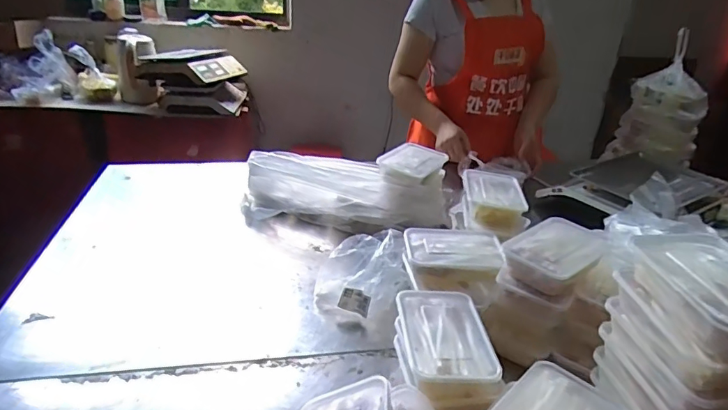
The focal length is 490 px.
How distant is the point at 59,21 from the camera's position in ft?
4.260

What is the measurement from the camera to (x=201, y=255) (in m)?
1.164

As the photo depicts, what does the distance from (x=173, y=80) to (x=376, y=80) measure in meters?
0.723

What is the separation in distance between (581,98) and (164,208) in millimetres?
1510

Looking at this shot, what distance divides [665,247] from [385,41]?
4.625 ft

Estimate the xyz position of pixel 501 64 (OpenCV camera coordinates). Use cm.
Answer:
(33.6, -34.2, 118.3)

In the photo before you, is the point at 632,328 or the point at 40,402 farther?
the point at 40,402

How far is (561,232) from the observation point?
0.760 m

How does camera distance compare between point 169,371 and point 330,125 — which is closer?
point 169,371

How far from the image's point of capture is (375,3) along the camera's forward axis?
168.9 cm

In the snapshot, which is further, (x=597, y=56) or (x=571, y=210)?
(x=597, y=56)

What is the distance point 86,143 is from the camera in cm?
150.9

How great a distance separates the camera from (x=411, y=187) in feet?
3.129

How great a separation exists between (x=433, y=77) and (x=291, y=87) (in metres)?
0.738

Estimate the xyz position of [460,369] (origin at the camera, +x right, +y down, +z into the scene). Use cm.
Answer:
(11.6, 19.7, 58.2)

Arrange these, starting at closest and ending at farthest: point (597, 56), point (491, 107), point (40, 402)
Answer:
point (40, 402)
point (491, 107)
point (597, 56)

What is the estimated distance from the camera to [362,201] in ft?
3.195

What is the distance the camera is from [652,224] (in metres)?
0.882

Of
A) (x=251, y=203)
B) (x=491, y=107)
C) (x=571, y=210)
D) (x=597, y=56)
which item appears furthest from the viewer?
(x=597, y=56)

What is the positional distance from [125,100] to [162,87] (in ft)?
0.374

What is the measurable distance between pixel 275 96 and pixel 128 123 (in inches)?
21.18

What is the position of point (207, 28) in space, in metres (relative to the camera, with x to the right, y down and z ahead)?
(-0.524, -0.590, 1.626)

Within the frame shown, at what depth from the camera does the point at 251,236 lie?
4.127 feet
